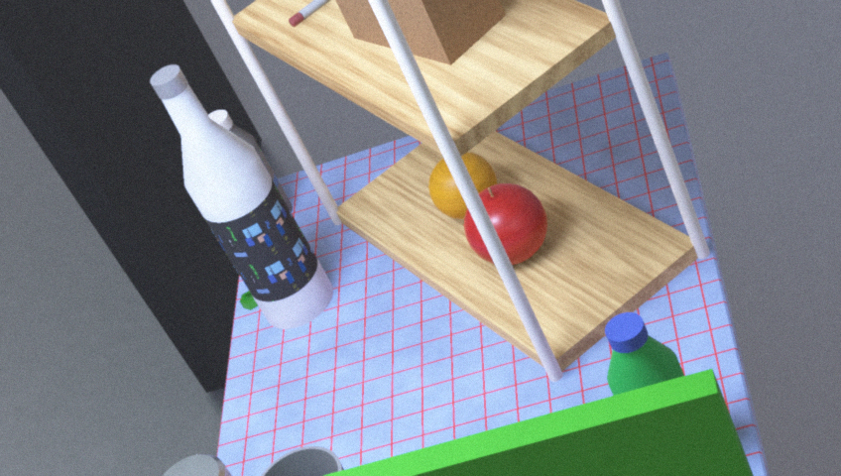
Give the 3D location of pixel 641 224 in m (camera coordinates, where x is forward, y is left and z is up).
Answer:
(1.496, -0.208, 0.013)

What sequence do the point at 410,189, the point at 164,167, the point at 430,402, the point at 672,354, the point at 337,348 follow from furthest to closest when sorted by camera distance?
1. the point at 164,167
2. the point at 410,189
3. the point at 337,348
4. the point at 430,402
5. the point at 672,354

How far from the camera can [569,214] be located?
154.7 cm

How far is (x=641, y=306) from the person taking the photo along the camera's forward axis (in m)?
1.44

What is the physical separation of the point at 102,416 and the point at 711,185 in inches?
46.63

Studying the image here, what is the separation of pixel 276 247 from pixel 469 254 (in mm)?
190

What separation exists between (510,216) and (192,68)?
5.829ft

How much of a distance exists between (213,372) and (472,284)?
4.522ft

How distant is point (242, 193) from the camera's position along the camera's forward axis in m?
1.50

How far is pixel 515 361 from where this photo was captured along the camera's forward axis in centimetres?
144.6

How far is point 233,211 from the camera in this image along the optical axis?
1509 mm

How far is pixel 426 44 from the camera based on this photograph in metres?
1.34

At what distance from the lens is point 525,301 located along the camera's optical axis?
134.9 cm

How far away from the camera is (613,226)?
150.9 cm

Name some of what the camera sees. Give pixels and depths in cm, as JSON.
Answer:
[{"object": "bottle", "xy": [245, 210], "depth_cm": 151.2}]

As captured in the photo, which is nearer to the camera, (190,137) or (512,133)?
(190,137)

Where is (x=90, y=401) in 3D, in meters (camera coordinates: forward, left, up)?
(2.974, 0.619, -0.306)

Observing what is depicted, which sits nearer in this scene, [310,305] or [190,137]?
[190,137]
